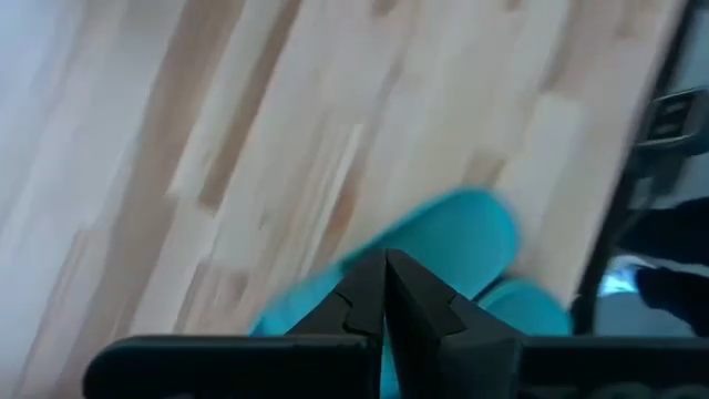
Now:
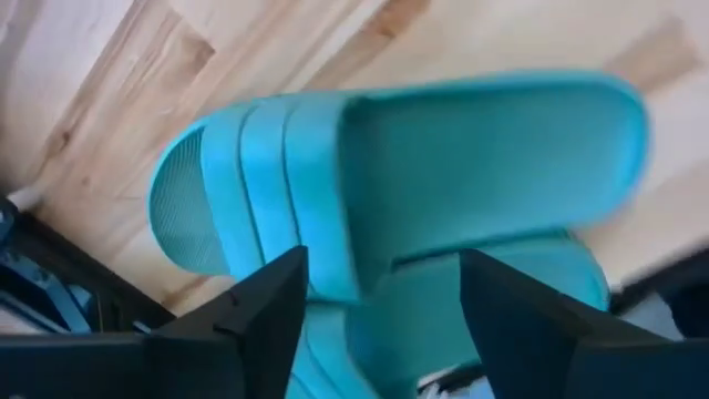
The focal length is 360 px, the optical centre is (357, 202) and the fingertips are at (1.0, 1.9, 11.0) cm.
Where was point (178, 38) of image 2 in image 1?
[226, 280]
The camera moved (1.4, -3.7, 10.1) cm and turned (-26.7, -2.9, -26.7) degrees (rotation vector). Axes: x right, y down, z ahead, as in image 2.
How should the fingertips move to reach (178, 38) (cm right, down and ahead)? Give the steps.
Match in image 1: (226, 280)
Lens distortion: small
Corrected for the turn = (226, 280) rotated by (26.7, 2.9, 26.7) degrees = (259, 49)
Parallax in x = 259 − 178 = 81 px
Pixels from centre = 259 − 357 = -98 px
Depth = (focal length × move right − pixels from centre × move ahead) / parallax = (360 × 1.4 − (-98) × 10.1) / 81 = (504 − (-989.8)) / 81 = 1493.8 / 81 = 18.4 cm
Right of the camera = (x − centre x) × depth / focal length = (178 − 357) × 18.4 / 360 = -9.1 cm
Down from the camera = (y − centre y) × depth / focal length = (38 − 202) × 18.4 / 360 = -8.4 cm
From the fingertips = (right, down, depth) − fingertips = (-9.1, -8.4, 18.4) − (1.0, 1.9, 11.0) = (-10.1, -10.3, 7.4) cm
Would closing now pinch that exact spot? no
